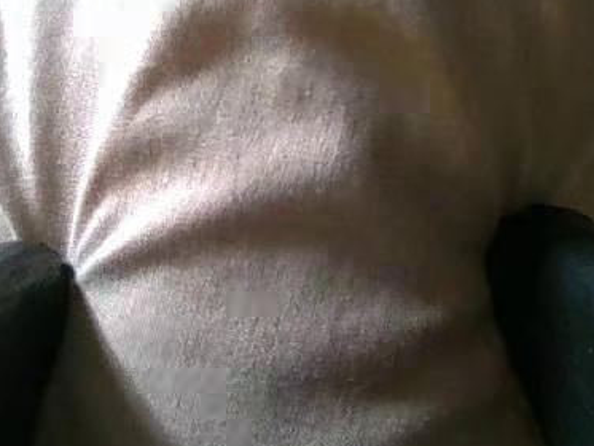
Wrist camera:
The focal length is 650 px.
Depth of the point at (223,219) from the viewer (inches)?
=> 3.1
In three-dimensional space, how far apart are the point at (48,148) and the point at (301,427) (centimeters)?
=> 5.4
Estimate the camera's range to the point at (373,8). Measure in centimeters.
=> 7.6
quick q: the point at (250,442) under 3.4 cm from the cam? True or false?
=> False
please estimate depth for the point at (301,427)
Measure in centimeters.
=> 7.8
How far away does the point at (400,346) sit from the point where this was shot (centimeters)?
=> 8.0
